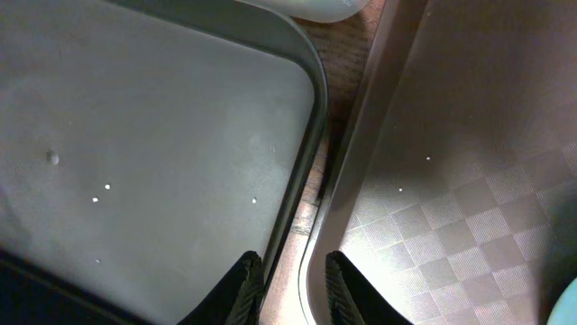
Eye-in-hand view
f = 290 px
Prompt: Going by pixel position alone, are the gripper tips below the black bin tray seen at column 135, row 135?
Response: yes

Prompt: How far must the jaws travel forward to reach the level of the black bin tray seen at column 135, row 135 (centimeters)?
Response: 6.2 cm

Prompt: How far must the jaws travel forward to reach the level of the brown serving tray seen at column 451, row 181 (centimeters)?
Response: 2.7 cm

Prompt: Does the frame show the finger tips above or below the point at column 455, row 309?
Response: above

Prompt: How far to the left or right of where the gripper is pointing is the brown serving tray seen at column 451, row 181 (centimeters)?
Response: 6.2 cm to the right

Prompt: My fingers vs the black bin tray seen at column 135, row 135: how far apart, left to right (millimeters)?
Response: 74 mm to the left

